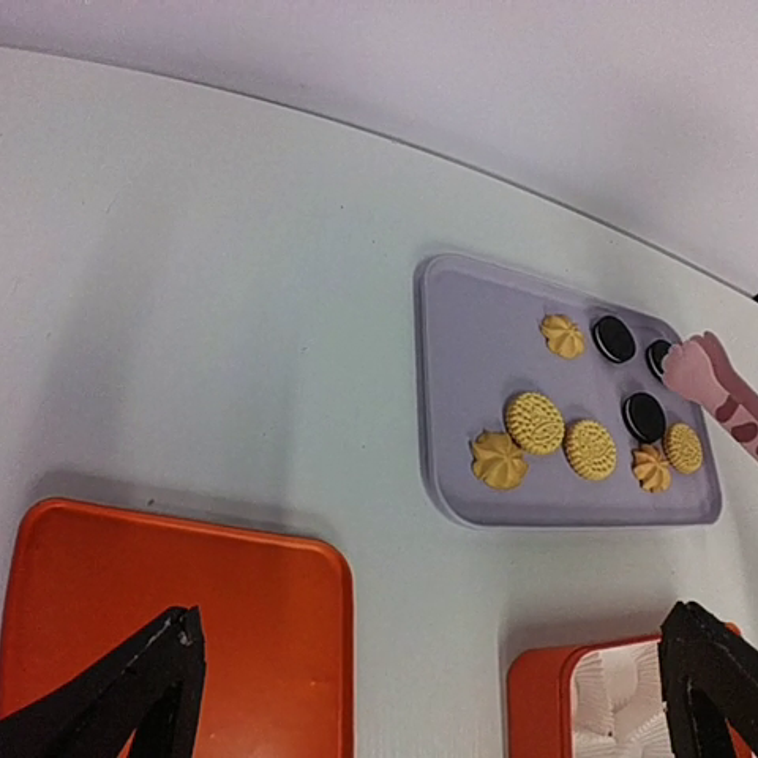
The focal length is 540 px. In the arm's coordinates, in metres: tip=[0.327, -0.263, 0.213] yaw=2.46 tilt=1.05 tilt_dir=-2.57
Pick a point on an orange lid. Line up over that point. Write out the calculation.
Orange lid: pixel (95, 569)
Where the gripper would land: (248, 641)
Gap right in the image ≈ -0.085 m
Gap up in the image ≈ 0.024 m
Image right, in the arm's axes = (cos(yaw), sin(yaw)) = (cos(2.46), sin(2.46)) = (-0.777, 0.630)
Image up, in the arm's axes = (-sin(yaw), cos(yaw)) = (-0.630, -0.777)
Move = gap right * image right + gap up * image up = -0.085 * (-0.777, 0.630) + 0.024 * (-0.630, -0.777) = (0.051, -0.072) m
Goal = tip + move = (0.327, -0.263) + (0.051, -0.072) = (0.378, -0.335) m
Distance to move = sqrt(0.051^2 + (-0.072)^2) = 0.088 m
Lined up to begin with (within 0.02 m)? 0.088 >= 0.02, so no
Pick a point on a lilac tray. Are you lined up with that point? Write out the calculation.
Lilac tray: pixel (482, 348)
Where the gripper would land: (248, 641)
Gap right in the image ≈ 0.148 m
Gap up in the image ≈ 0.221 m
Image right, in the arm's axes = (cos(yaw), sin(yaw)) = (cos(2.46), sin(2.46)) = (-0.777, 0.630)
Image up, in the arm's axes = (-sin(yaw), cos(yaw)) = (-0.630, -0.777)
Move = gap right * image right + gap up * image up = 0.148 * (-0.777, 0.630) + 0.221 * (-0.630, -0.777) = (-0.254, -0.078) m
Goal = tip + move = (0.327, -0.263) + (-0.254, -0.078) = (0.073, -0.341) m
Distance to move = sqrt((-0.254)^2 + (-0.078)^2) = 0.266 m
Lined up (within 0.02 m)? 0.266 >= 0.02, so no
